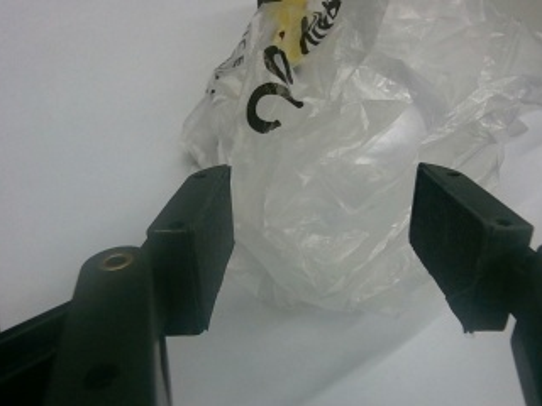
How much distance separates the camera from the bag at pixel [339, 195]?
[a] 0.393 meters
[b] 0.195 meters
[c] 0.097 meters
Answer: [b]
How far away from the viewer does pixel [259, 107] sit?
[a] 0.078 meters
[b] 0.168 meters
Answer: [b]
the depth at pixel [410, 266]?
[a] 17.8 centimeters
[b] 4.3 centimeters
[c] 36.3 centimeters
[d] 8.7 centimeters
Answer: [a]
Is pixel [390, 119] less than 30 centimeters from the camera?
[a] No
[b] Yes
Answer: [b]
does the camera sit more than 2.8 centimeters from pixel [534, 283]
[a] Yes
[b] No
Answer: [a]
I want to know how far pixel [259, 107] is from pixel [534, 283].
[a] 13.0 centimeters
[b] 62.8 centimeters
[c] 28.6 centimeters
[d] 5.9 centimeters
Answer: [a]
